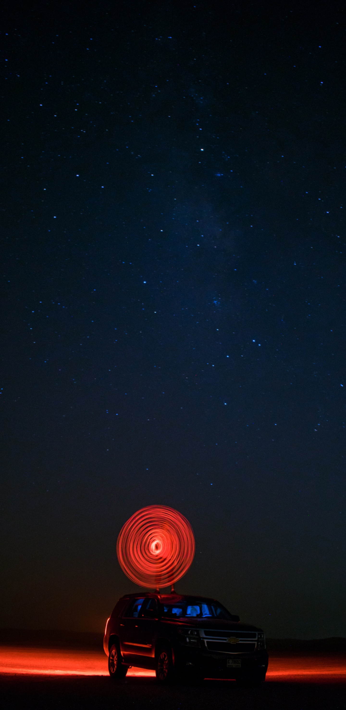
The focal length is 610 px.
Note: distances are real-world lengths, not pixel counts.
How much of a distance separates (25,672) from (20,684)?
130 inches

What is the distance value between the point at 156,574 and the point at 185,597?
12.6 meters

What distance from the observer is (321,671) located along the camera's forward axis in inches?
693

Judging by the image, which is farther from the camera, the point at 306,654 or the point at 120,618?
the point at 306,654

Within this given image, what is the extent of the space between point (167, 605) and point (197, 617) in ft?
1.99

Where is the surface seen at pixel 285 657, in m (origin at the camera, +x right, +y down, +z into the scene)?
(5.39, 14.55, 29.48)

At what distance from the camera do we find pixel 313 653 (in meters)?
39.6

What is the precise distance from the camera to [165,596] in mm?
12086

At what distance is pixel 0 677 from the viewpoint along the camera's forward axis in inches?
451

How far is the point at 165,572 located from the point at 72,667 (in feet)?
25.7

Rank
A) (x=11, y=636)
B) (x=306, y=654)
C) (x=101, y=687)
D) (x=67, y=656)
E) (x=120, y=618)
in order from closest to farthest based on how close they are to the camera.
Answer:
(x=101, y=687) → (x=120, y=618) → (x=67, y=656) → (x=306, y=654) → (x=11, y=636)

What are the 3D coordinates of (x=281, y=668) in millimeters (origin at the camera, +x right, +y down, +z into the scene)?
(3325, 9663, 18922)

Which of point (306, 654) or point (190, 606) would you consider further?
point (306, 654)

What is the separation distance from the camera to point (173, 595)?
1229cm

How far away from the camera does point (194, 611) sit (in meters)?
11.9

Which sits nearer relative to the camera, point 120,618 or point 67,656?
point 120,618

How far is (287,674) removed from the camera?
1552 centimetres

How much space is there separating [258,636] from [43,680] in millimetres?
3957

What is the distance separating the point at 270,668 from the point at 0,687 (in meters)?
11.1

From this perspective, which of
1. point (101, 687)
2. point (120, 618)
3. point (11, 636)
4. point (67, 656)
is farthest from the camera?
point (11, 636)

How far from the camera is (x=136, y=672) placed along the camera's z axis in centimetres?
1453

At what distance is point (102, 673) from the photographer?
14.9 meters

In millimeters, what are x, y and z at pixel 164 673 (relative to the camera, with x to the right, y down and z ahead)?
(-143, 5489, 10586)
